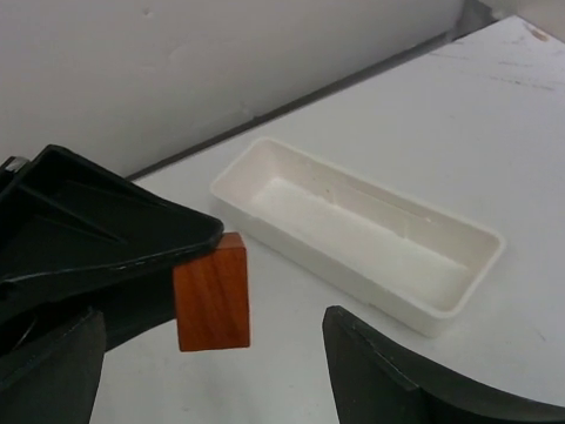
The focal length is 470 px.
toward the reddish-brown wooden block at (210, 285), the camera-relative depth direction for the long white plastic tray at (411, 258): closer
For the long white plastic tray at (411, 258) to get to the reddish-brown wooden block at (210, 285), it must be dragged across the image to the left.
